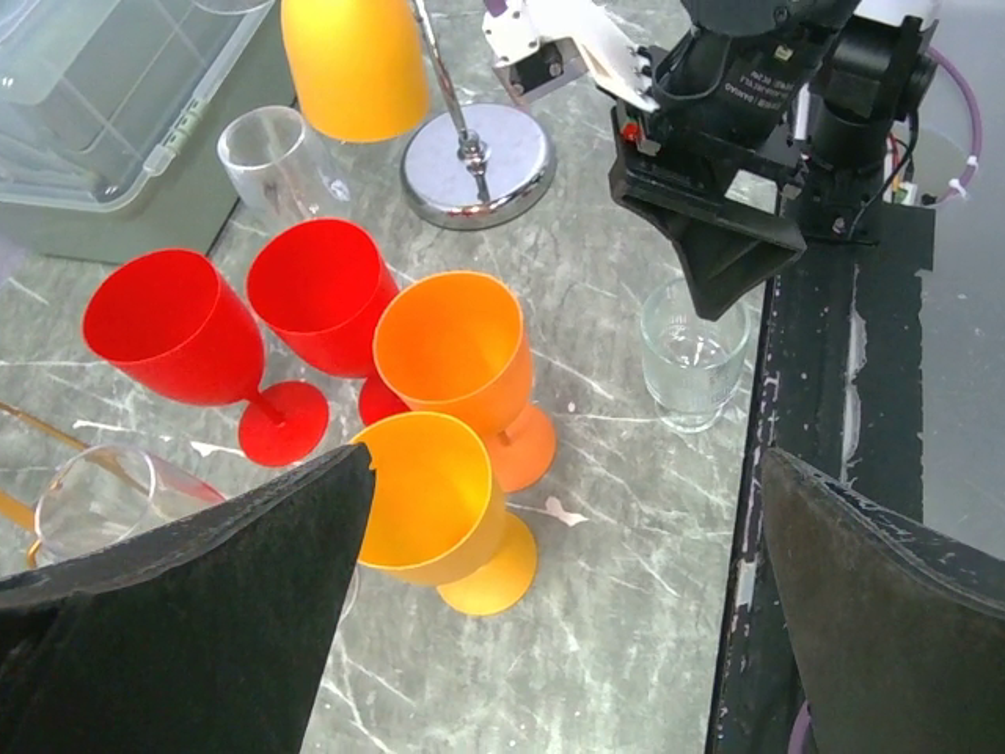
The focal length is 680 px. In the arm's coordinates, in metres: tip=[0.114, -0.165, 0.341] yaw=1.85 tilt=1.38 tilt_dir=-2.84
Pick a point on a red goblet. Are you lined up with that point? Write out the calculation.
Red goblet: pixel (168, 321)
Spot straight below the gripper: (634, 648)
Offset right in the image ~ -0.294 m
Offset up in the image ~ 0.185 m
Image right, in the arm's axes = (cos(yaw), sin(yaw)) = (cos(1.85), sin(1.85)) = (-0.276, 0.961)
Image up, in the arm's axes = (-sin(yaw), cos(yaw)) = (-0.961, -0.276)
Move = offset right * image right + offset up * image up = -0.294 * (-0.276, 0.961) + 0.185 * (-0.961, -0.276) = (-0.097, -0.334) m
New position = tip + move = (0.114, -0.165) + (-0.097, -0.334) = (0.017, -0.499) m
Distance to move = sqrt((-0.097)**2 + (-0.334)**2) = 0.348 m
Lined up (within 0.02 m)? 0.348 >= 0.02, so no
